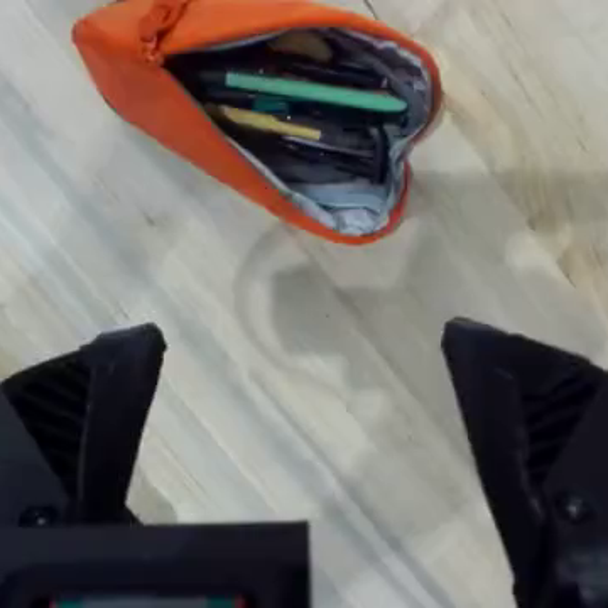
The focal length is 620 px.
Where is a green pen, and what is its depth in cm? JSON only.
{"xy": [313, 92], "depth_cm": 38.0}
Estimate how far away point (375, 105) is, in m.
0.379
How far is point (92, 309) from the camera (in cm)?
47.1
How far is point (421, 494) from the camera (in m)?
0.474
